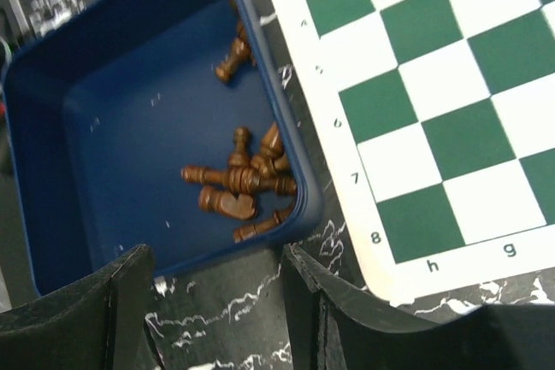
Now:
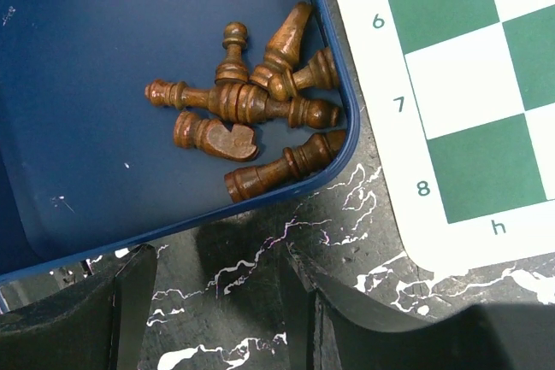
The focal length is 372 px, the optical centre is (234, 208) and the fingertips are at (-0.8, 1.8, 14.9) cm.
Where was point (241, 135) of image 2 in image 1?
[244, 201]
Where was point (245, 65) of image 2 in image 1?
[247, 155]
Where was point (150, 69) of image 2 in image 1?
[184, 159]
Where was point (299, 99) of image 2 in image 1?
[282, 177]
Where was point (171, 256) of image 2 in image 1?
[197, 291]
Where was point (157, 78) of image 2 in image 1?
[189, 163]
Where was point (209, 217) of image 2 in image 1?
[222, 254]
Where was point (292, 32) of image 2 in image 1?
[276, 134]
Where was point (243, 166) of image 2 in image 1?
[245, 223]
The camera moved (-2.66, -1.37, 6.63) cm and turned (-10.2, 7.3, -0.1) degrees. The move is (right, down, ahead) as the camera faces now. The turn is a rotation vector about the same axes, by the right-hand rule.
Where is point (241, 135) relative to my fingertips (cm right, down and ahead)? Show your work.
In image 1: (244, 201)
Lens distortion: small
Without the rotation = (244, 201) rotated by (10.2, -7.3, 0.1) degrees = (196, 134)
Disparity in x = 196 - 241 = -45 px
Pixels from centre = 196 - 234 = -38 px
Depth = (focal length * move right - pixels from centre * move ahead) / disparity = (372 * (-2.66) - (-38) * 6.63) / (-45) = (-989.52 - (-251.94)) / (-45) = -737.58 / (-45) = 16.4 cm
Right of the camera = (x - centre x) * depth / focal length = (241 - 234) * 16.4 / 372 = 0.3 cm
Down from the camera = (y - centre y) * depth / focal length = (135 - 208) * 16.4 / 372 = -3.2 cm
Offset = (right, down, depth) - fingertips = (0.3, -3.2, 16.4) - (-0.8, 1.8, 14.9) = (1.1, -5.0, 1.5) cm
Between the fingers? no
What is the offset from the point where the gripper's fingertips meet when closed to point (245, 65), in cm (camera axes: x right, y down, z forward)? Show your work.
In image 1: (247, 155)
Lens distortion: small
Without the rotation = (247, 155) rotated by (10.2, -7.3, 0.1) degrees = (199, 84)
Disparity in x = 199 - 245 = -46 px
Pixels from centre = 199 - 234 = -35 px
Depth = (focal length * move right - pixels from centre * move ahead) / disparity = (372 * (-2.66) - (-35) * 6.63) / (-46) = (-989.52 - (-232.05)) / (-46) = -757.47 / (-46) = 16.5 cm
Right of the camera = (x - centre x) * depth / focal length = (245 - 234) * 16.5 / 372 = 0.5 cm
Down from the camera = (y - centre y) * depth / focal length = (65 - 208) * 16.5 / 372 = -6.3 cm
Offset = (right, down, depth) - fingertips = (0.5, -6.3, 16.5) - (-0.8, 1.8, 14.9) = (1.3, -8.1, 1.6) cm
Between the fingers? no
